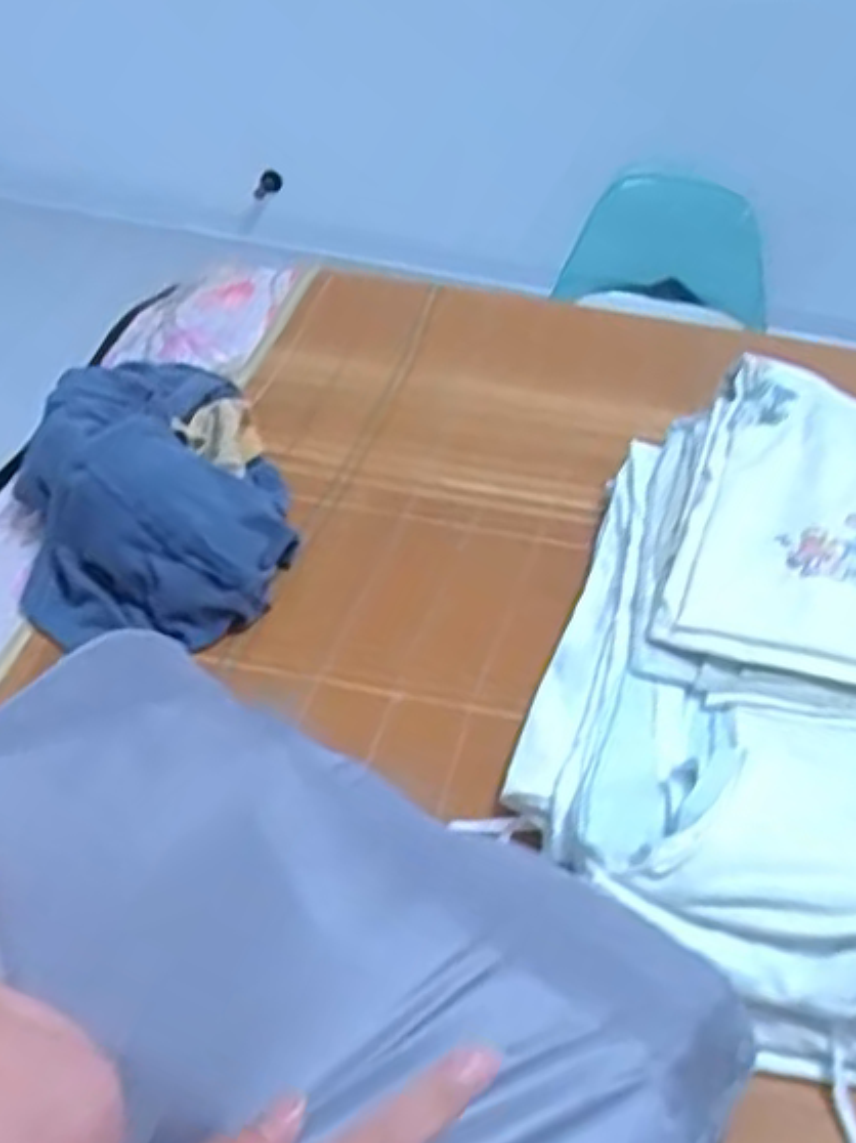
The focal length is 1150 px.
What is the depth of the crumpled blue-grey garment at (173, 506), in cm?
83.9
